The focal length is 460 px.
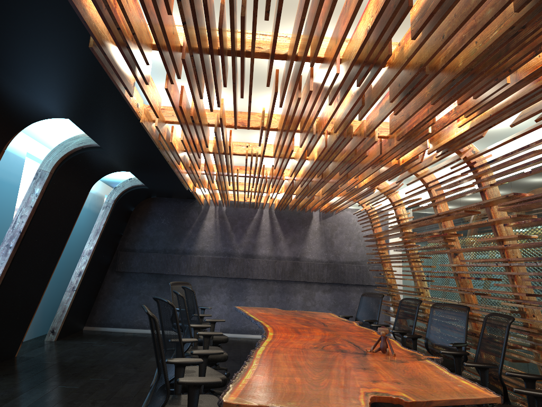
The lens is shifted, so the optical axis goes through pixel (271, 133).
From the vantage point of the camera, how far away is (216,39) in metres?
3.26

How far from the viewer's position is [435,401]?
2.83 metres

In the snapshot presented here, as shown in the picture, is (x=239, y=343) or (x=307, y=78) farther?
(x=239, y=343)

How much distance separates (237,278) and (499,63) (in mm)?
9014

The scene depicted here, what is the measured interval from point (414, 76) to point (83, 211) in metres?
10.0

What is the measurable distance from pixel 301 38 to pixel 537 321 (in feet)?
12.2

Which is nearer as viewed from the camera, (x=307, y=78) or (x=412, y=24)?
(x=412, y=24)

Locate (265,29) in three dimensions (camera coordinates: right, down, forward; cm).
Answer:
(-5, -92, 411)

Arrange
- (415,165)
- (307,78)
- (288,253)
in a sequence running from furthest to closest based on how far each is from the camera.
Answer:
(288,253) → (415,165) → (307,78)

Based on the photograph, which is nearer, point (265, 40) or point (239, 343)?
point (265, 40)

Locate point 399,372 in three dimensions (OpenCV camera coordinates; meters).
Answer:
(1.00, 1.85, 3.60)

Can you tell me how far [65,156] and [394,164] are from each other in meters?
4.53

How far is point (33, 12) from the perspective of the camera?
3.02 m

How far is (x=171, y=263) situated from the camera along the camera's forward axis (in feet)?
35.7

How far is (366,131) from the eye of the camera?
4833mm

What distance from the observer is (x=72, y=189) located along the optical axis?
7277 millimetres

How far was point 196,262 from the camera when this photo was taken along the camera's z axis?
10923 millimetres

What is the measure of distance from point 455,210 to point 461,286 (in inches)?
53.1

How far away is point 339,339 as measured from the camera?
516cm

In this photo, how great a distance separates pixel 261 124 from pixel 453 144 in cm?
213

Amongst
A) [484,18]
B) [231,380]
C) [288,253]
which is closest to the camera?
[484,18]

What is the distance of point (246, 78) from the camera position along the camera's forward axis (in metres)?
5.20

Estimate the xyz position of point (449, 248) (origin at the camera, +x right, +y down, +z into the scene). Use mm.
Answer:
(2493, 1596, 6477)
